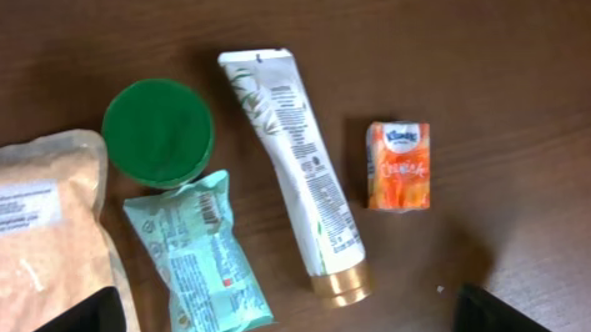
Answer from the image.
Picture-wise, does getting the green round lid to the printed label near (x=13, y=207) require moving it down or up? Answer: Down
Which way across the photo must the green round lid be dragged so that it reaches the orange tissue pack? Answer right or left. Answer: Right
Seen from the wrist camera, is moving the orange tissue pack toward the printed label a move to the right or to the left? Answer: Left
If the gripper moves 11 in straight forward, do its fingertips undershoot the position level with the printed label? Answer yes or no. Answer: No
